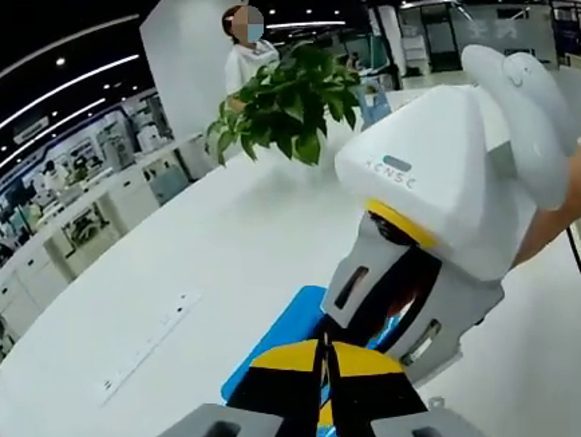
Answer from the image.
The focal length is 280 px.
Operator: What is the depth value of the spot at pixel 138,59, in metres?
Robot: Close to 3.420 m.
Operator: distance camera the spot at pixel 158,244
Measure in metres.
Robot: Roughly 0.704 m.
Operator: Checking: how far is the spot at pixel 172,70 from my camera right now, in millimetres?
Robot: I'd say 2615 mm.
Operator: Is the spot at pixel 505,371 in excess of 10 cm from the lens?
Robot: Yes.
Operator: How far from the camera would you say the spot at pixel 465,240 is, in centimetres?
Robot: The spot at pixel 465,240 sits about 6.8 cm away.
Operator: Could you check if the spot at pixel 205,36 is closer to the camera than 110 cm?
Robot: No.
